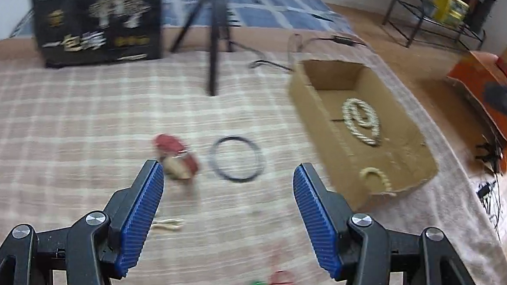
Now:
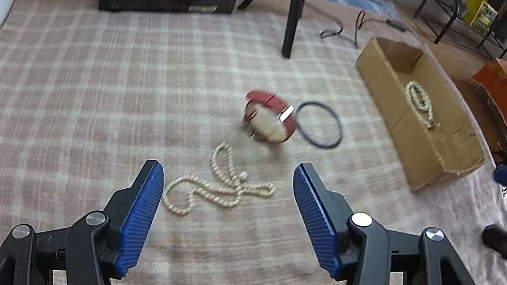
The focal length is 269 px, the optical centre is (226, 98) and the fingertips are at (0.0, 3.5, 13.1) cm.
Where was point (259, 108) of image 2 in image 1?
[164, 151]
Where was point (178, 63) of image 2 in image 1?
[105, 113]
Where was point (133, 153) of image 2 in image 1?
[65, 194]
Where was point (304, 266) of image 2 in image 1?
out of view
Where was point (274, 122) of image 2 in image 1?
[178, 163]
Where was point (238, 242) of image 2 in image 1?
[148, 270]
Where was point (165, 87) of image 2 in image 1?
[91, 136]
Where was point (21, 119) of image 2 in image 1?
out of view
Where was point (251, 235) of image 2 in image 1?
[160, 264]
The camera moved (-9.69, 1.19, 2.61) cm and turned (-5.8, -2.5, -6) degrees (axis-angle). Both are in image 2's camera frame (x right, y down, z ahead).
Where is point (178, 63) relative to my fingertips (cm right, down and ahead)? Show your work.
Same point in image 1: (105, 113)
Lens distortion: too large to triangulate
Estimated depth: about 34.7 cm
Right of the camera = (x - centre x) * depth / focal length = (178 - 226) * 34.7 / 269 = -6.2 cm
Down from the camera = (y - centre y) * depth / focal length = (63 - 98) * 34.7 / 269 = -4.5 cm
Offset = (right, down, depth) - fingertips = (-6.2, -4.5, 34.7) - (0.0, 3.5, 13.1) = (-6.2, -8.0, 21.6) cm
Between the fingers? no
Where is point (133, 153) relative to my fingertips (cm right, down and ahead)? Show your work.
Same point in image 1: (65, 194)
Lens distortion: too large to triangulate
Estimated depth: about 25.4 cm
Right of the camera: about -9.3 cm
Down from the camera: about 5.5 cm
Offset = (right, down, depth) - fingertips = (-9.3, 5.5, 25.4) - (0.0, 3.5, 13.1) = (-9.3, 2.0, 12.3) cm
Between the fingers? no
